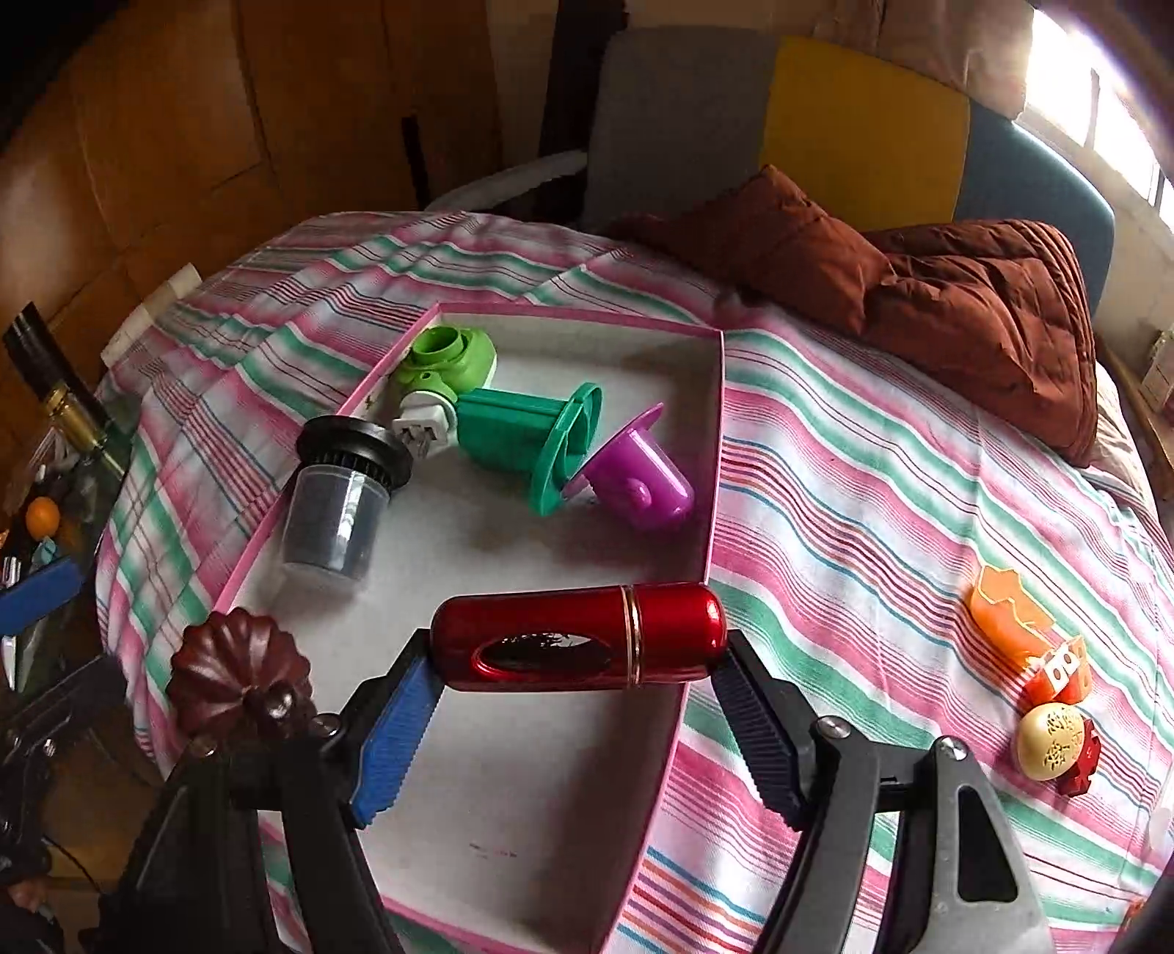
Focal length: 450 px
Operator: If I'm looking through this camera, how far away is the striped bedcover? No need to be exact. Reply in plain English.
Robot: Estimated at 21 centimeters.
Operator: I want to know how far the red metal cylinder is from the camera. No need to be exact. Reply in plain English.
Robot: I'd estimate 10 centimeters.
